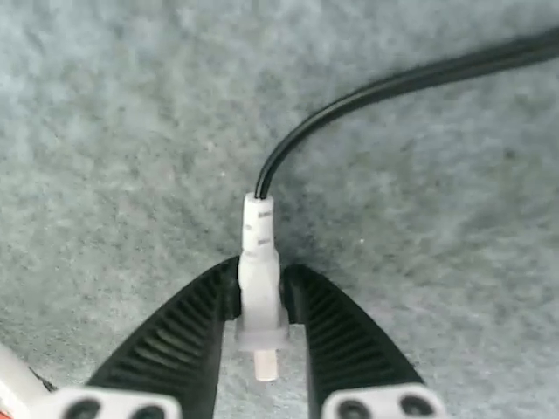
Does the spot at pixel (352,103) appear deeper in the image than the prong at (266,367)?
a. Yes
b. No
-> b
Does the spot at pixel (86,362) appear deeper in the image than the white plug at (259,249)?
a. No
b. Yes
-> b
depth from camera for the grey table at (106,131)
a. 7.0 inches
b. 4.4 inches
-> b
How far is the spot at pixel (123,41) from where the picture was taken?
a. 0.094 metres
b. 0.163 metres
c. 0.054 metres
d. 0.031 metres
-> a
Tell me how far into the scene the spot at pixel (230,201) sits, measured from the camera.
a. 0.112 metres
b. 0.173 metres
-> a
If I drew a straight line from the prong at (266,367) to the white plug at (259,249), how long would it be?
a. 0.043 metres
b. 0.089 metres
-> a
